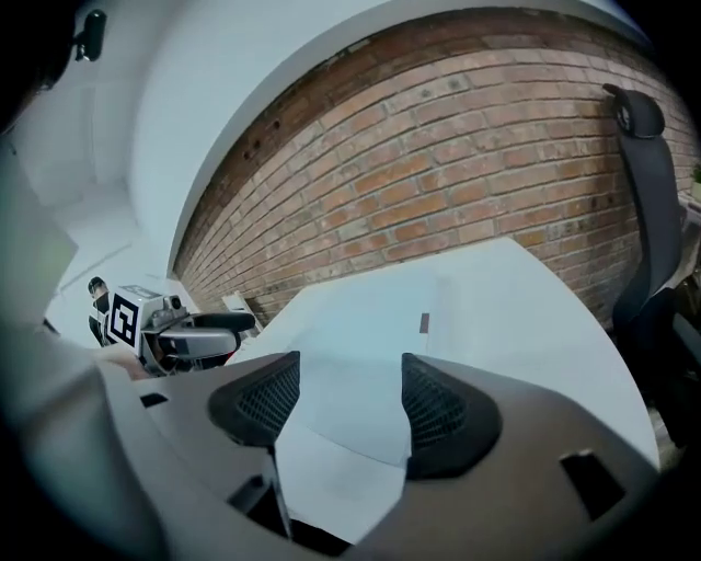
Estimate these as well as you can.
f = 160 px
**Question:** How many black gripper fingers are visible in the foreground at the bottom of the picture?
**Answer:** There are two black gripper fingers in the foreground.

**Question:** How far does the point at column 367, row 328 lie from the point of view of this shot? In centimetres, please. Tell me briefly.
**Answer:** Looks like 35.5 centimetres.

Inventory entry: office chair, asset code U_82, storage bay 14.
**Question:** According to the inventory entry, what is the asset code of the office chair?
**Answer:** Asset code U_82.

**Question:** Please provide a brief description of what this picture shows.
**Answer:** A wide-angle view from a gripper shows a white table beside a brick wall, with a dark office chair on the right and another gripper device on the left.

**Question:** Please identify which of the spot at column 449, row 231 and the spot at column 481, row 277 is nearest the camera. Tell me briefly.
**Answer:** the spot at column 481, row 277

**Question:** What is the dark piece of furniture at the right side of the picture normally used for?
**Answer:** It is normally used for sitting on, typically at a desk.

